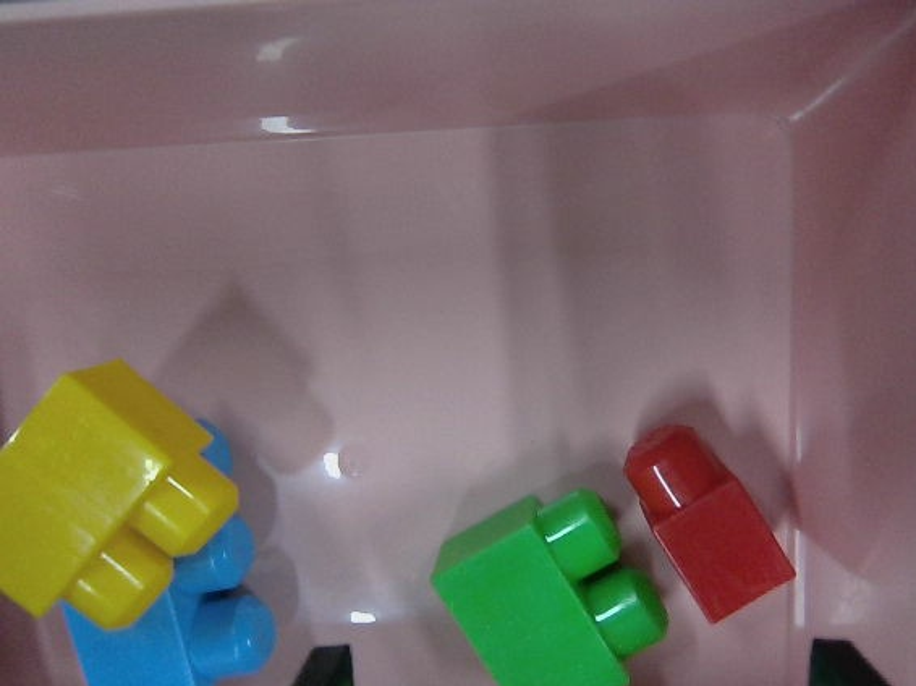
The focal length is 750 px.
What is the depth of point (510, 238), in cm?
24.6
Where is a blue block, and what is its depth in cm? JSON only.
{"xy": [203, 635], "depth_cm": 24.2}
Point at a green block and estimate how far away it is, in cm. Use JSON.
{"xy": [552, 615], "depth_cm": 23.4}
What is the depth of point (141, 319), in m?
0.255
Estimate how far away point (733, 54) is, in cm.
19.0
